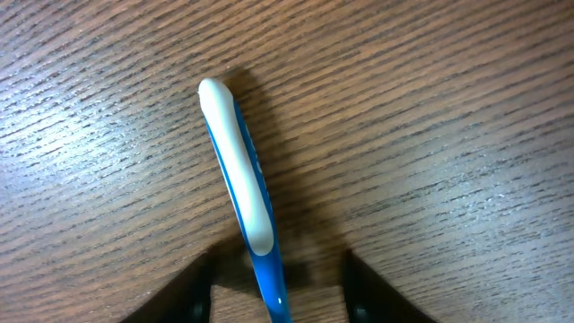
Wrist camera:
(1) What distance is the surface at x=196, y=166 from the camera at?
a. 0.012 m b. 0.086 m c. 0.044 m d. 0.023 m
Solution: b.
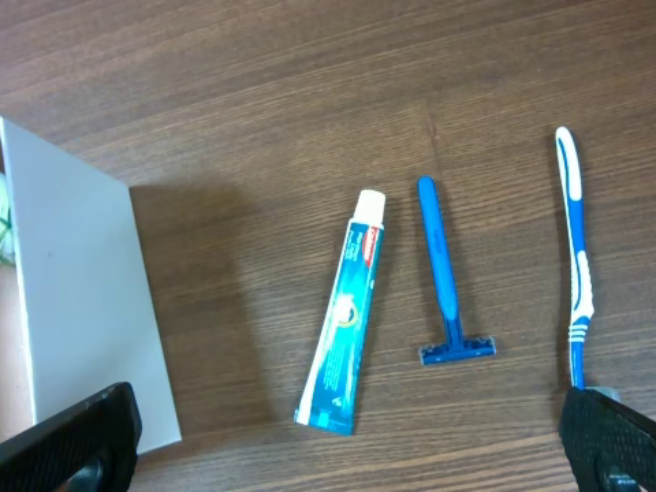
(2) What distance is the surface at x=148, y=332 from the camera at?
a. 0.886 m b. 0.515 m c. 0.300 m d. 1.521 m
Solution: c.
